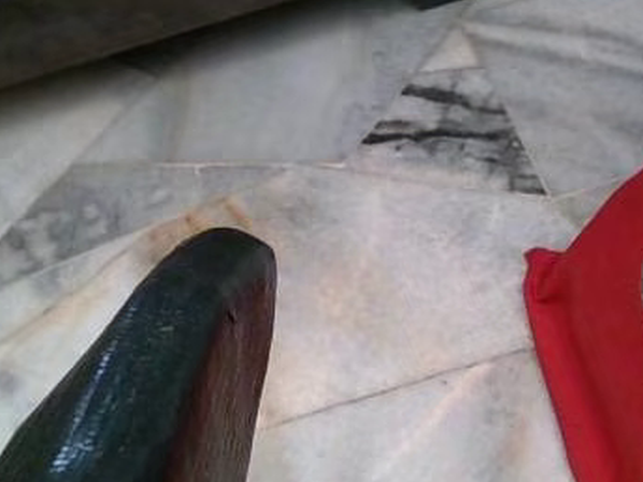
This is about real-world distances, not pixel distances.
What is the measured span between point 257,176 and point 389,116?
15.1cm

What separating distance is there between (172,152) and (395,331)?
1.089 ft

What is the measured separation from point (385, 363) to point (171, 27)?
417 mm

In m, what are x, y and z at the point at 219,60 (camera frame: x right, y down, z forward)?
(-0.116, -0.209, 0.897)

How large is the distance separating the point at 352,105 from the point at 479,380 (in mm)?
338

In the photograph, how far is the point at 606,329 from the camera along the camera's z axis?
0.53 meters

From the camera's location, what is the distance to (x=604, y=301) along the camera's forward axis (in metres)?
0.53

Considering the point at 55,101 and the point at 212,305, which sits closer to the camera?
the point at 212,305

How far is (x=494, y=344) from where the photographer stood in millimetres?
633

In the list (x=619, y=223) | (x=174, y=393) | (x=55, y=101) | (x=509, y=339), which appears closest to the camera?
(x=174, y=393)

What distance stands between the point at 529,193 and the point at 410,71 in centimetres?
20.9

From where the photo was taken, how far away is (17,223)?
83.3 cm

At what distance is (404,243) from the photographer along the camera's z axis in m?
0.71

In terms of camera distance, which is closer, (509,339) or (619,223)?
(619,223)

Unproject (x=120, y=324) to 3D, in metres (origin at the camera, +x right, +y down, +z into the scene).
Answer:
(-0.018, 0.008, 0.073)

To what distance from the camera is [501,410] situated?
0.60m

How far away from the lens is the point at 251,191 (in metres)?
0.79

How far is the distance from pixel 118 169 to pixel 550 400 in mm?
509

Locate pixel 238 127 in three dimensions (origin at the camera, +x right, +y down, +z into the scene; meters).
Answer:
(-0.087, -0.122, 0.836)

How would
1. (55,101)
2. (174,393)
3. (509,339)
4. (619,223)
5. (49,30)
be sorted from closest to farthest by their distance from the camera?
(174,393), (619,223), (509,339), (49,30), (55,101)

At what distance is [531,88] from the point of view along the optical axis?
77.2 cm

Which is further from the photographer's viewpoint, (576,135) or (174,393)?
(576,135)

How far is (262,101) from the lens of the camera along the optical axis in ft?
2.78
